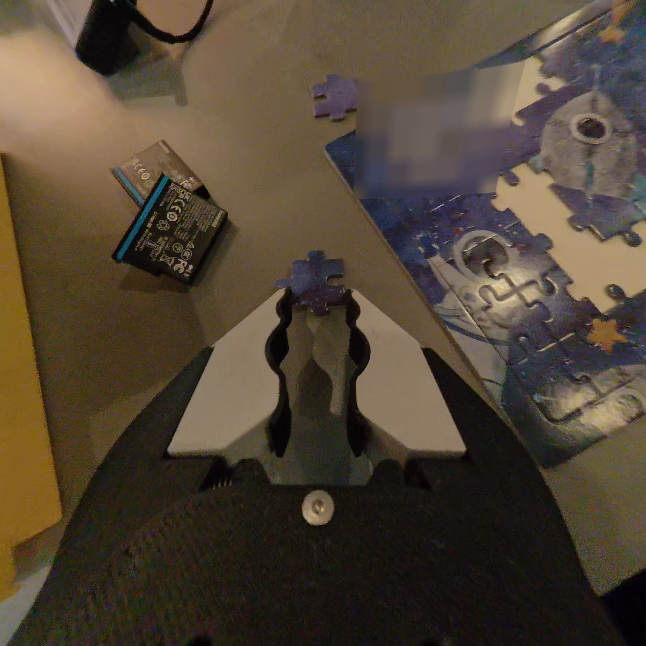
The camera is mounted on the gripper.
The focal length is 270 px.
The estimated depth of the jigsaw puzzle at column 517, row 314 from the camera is six inches.
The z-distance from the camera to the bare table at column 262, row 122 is seven inches.
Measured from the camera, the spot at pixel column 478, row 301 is six inches away.
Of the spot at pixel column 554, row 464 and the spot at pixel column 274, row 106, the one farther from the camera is the spot at pixel column 274, row 106.
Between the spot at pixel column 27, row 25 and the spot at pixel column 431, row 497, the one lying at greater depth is the spot at pixel column 27, row 25.
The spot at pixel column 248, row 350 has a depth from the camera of four inches.
